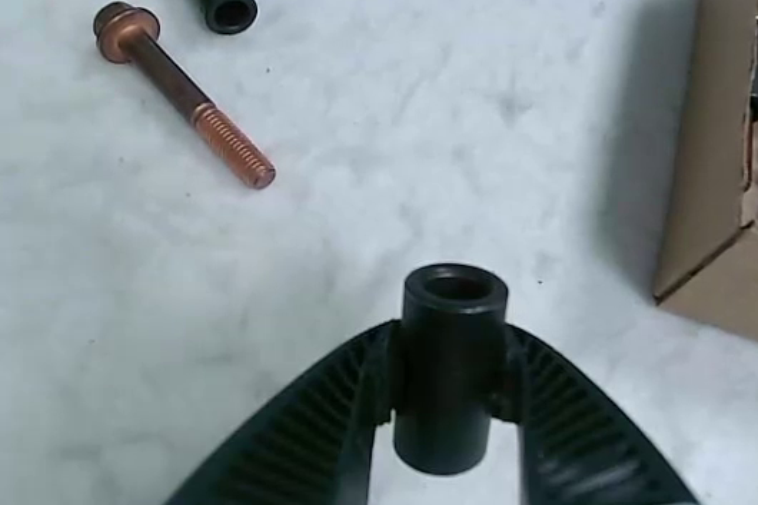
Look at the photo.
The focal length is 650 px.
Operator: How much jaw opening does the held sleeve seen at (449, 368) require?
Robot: 2.5 centimeters
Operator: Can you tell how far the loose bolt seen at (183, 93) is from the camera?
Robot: 19.7 centimeters
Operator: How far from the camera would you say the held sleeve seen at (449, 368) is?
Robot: 12.0 centimeters
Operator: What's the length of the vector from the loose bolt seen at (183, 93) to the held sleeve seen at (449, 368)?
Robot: 13.1 centimeters
